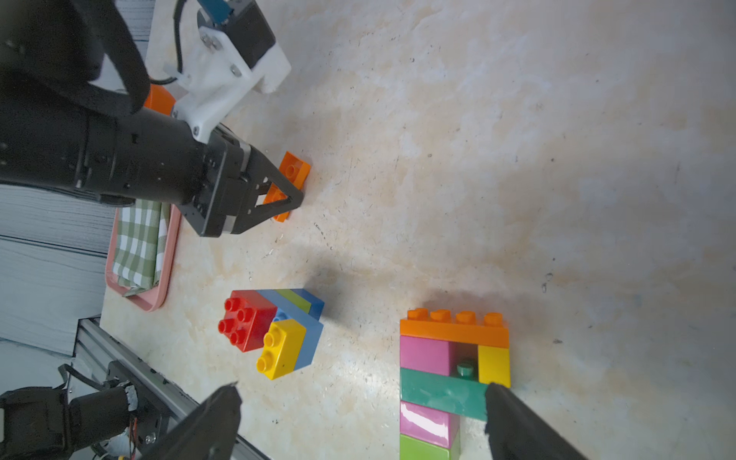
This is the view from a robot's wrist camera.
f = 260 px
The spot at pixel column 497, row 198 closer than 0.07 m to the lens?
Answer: no
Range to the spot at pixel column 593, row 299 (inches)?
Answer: 5.7 in
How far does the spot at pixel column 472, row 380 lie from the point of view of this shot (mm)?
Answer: 144 mm
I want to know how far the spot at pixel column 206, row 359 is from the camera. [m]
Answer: 0.324 m
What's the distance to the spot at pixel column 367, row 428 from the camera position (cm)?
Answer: 20.6 cm
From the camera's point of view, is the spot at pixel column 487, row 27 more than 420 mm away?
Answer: no
